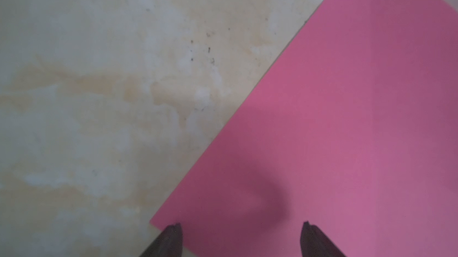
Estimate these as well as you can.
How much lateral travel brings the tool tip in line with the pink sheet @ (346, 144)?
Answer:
Right: 2.6 in
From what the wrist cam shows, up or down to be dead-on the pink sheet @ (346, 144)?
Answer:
Up
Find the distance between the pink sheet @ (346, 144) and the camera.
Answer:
Roughly 4.3 in
